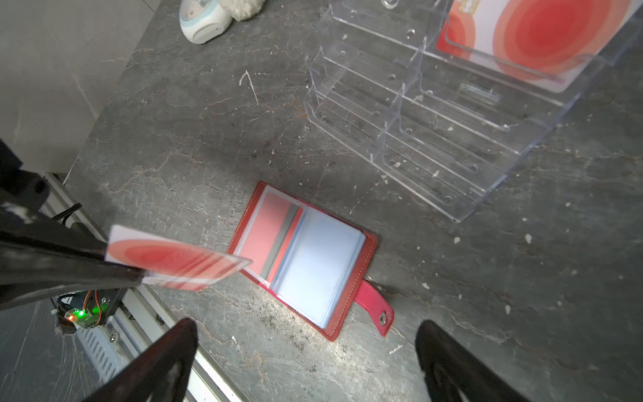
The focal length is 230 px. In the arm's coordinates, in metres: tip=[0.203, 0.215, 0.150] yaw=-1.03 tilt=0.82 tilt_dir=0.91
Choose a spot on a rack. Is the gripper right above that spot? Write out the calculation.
Rack: pixel (417, 139)
Going straight down, the gripper lands at: (357, 295)
Gap right in the picture ≈ 0.072 m
Gap up in the picture ≈ 0.143 m
Picture right, in the arm's axes = (cos(yaw), sin(yaw)) = (cos(-1.03), sin(-1.03)) = (0.515, -0.857)
Picture up, in the arm's axes = (-sin(yaw), cos(yaw)) = (0.857, 0.515)
Move = gap right × picture right + gap up × picture up = 0.072 × (0.515, -0.857) + 0.143 × (0.857, 0.515) = (0.160, 0.012) m
Target = tip + move = (0.203, 0.215) + (0.160, 0.012) = (0.363, 0.227) m
Length of the move = √(0.160² + 0.012²) = 0.160 m
Lined up (within 0.02 m)? 0.160 ≥ 0.02, so no
